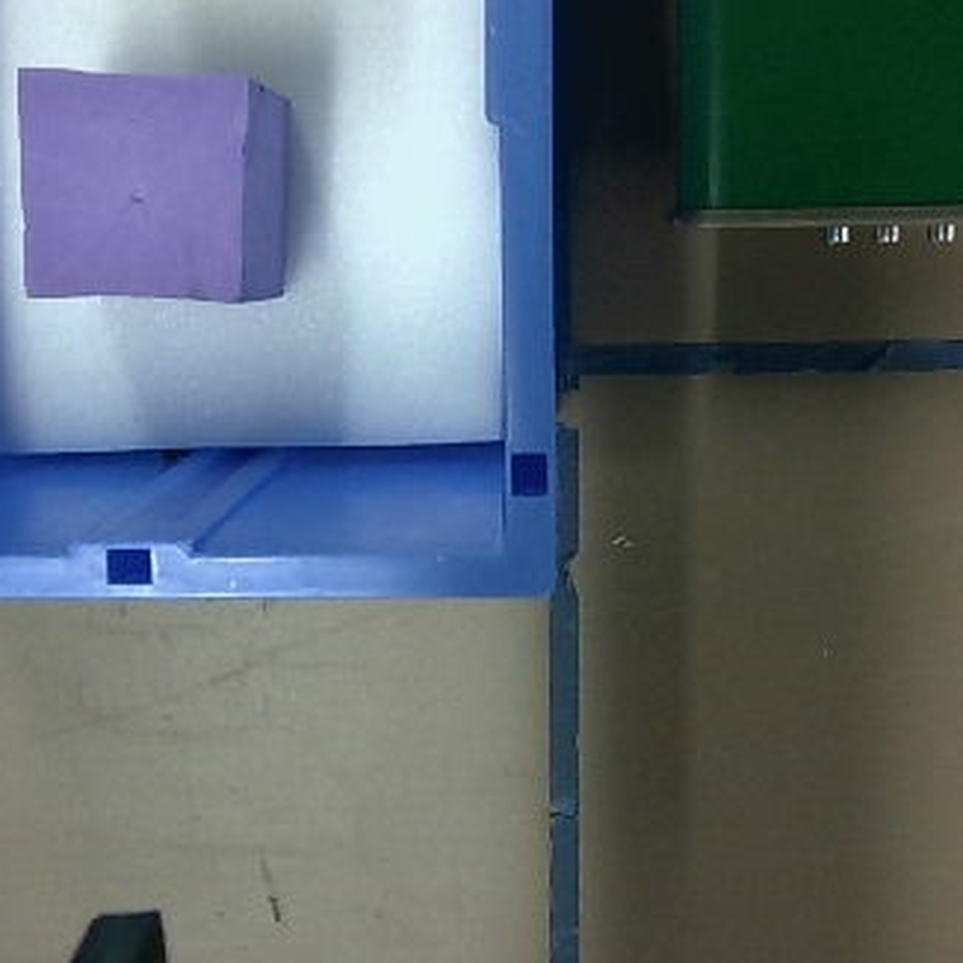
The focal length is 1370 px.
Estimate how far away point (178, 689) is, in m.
0.47
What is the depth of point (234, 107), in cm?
34.7
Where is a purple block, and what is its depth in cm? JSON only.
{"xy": [149, 172], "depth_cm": 35.0}
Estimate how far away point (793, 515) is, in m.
0.45
